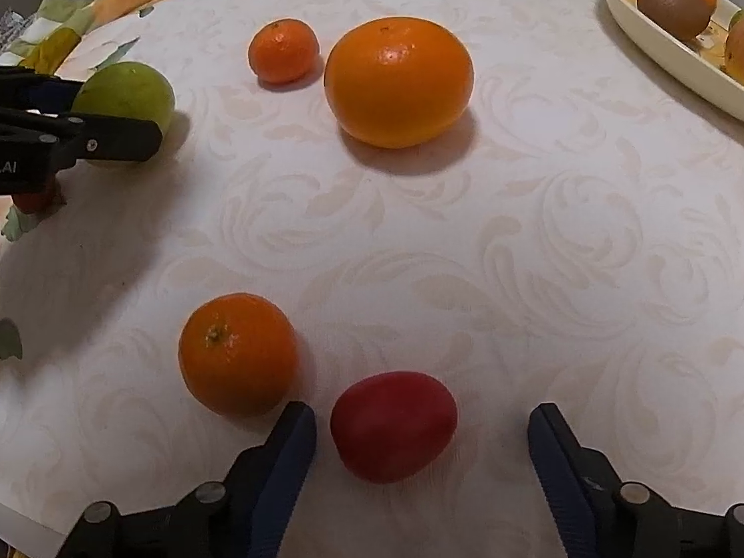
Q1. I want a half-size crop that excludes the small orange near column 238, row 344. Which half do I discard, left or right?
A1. left

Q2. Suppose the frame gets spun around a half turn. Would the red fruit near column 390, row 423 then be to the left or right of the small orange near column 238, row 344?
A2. left

